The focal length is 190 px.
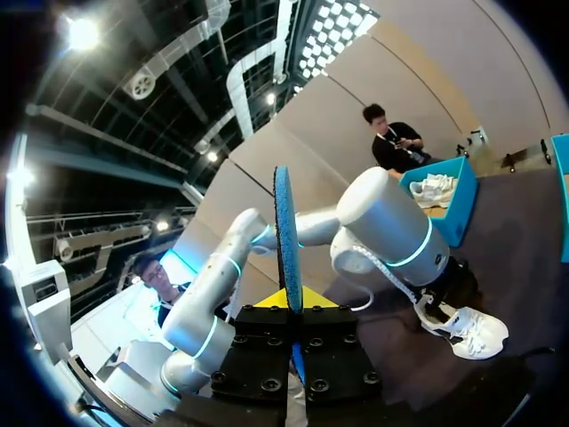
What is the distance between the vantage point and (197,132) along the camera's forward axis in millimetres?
4806

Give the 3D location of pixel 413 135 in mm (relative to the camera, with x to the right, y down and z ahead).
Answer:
(1096, -781, 1386)

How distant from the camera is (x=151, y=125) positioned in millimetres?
3120

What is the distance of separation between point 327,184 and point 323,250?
0.66 metres

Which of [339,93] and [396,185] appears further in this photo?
[339,93]

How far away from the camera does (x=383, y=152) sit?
1558 millimetres

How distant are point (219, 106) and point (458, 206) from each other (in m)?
6.00

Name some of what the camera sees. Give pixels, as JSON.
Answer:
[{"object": "insole", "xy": [284, 231]}]

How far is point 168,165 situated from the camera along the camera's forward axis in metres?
4.78

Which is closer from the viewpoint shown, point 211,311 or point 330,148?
point 211,311

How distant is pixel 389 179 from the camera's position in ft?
0.69

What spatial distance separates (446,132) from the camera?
1562 mm

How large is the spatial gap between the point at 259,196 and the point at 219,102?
466.8cm

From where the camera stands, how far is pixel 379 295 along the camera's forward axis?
0.63 m

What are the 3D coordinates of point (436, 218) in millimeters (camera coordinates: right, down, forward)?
(416, -1, 449)

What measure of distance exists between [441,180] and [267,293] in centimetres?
199.3

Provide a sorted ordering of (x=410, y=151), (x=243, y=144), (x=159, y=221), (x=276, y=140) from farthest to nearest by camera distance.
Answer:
1. (x=159, y=221)
2. (x=276, y=140)
3. (x=243, y=144)
4. (x=410, y=151)

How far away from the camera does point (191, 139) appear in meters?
4.82
